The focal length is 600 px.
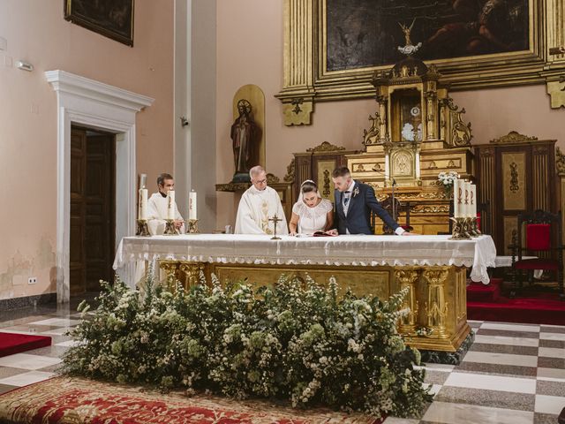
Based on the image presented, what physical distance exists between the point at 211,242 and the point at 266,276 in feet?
2.04

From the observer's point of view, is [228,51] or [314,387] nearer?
[314,387]

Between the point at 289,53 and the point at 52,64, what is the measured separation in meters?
4.92

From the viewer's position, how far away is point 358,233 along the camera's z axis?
6090 millimetres

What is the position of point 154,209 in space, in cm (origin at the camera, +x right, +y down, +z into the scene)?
(-161, -3, 752)

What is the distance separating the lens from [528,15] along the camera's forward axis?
34.5 feet

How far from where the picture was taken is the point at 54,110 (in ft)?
29.5

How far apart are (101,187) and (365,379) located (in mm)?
8115

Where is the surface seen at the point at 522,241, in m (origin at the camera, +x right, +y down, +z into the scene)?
(4.12, 0.51, 10.27)

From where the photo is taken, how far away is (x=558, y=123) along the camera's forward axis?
1030 cm

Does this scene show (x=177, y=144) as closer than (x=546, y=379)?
No

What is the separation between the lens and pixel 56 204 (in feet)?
29.6

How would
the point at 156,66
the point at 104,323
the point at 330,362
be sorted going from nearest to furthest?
1. the point at 330,362
2. the point at 104,323
3. the point at 156,66

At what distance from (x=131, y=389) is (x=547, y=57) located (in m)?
9.34

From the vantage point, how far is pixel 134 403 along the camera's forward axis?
3.56 metres

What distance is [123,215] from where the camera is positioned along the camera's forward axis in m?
10.5

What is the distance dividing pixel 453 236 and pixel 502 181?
20.0ft

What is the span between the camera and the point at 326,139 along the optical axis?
1190 cm

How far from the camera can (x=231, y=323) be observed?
3.82 meters

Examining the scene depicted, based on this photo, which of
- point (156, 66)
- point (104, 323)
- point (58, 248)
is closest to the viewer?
point (104, 323)

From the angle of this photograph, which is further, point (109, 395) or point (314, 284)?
point (314, 284)

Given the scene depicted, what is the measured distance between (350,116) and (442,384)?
27.0 feet

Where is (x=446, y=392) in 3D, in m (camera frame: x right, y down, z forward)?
(1.07, 1.18, 3.92)
